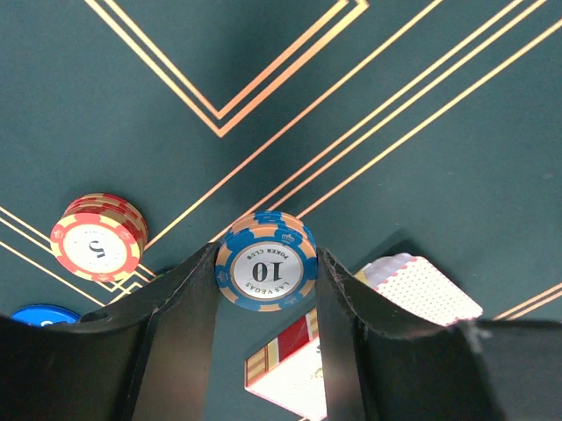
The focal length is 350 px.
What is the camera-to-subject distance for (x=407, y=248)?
191 mm

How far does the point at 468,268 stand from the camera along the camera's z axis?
202 millimetres

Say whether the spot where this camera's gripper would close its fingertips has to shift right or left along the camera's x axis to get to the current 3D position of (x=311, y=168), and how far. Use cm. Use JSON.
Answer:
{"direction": "right", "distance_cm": 2.0}

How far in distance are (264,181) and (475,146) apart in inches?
3.99

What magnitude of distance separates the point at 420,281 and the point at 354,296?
0.103m

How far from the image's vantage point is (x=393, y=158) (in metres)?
0.163

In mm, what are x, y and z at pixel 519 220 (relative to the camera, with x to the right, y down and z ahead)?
(131, 3, 186)

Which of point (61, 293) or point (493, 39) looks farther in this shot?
point (61, 293)

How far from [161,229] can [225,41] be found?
94 mm

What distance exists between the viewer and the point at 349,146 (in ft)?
0.521

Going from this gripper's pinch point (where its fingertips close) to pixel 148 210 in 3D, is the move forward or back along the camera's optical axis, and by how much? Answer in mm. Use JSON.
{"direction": "forward", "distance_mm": 20}

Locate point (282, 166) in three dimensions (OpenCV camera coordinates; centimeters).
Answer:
(0.1, -2.3, 16.2)

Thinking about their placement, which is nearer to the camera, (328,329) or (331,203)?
(328,329)

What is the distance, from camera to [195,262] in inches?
4.71

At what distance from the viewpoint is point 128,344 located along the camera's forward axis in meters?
0.060

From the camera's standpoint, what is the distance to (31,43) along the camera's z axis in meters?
0.130

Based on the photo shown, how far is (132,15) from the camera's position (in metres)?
0.127

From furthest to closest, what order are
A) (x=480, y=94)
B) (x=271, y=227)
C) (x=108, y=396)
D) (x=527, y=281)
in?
(x=527, y=281) → (x=480, y=94) → (x=271, y=227) → (x=108, y=396)

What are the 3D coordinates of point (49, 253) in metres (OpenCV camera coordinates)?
(-0.120, 0.020, 0.179)

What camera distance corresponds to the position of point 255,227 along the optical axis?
0.127 m

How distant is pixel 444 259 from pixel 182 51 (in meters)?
0.172

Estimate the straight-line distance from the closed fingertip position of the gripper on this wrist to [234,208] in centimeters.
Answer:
3.5

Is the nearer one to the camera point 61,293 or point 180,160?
point 180,160

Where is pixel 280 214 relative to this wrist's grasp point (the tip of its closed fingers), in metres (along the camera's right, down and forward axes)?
(0.006, -0.017, -0.014)

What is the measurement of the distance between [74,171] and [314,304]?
0.484 ft

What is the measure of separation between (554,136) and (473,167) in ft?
0.126

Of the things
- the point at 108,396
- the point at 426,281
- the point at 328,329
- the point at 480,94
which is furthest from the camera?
the point at 426,281
